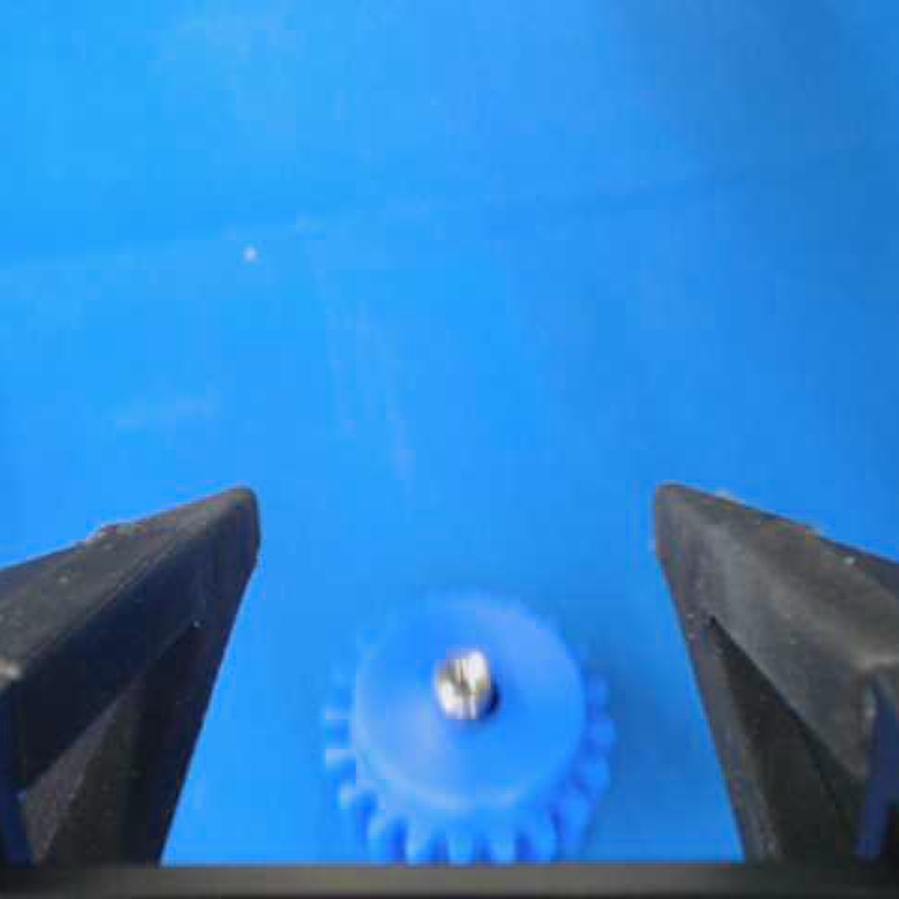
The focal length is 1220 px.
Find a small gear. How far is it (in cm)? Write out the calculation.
Position in the image: (469, 731)
Edges: (324, 729), (613, 729)
Span in the image = 613 - 324 = 289 px
True span ≈ 6.2 cm
Distance from the camera = focal length * true span / span in the image = 1220 * 6.2 / 289 = 26.2 cm
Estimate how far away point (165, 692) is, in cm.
13.0
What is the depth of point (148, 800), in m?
0.121
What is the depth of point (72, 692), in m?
0.100
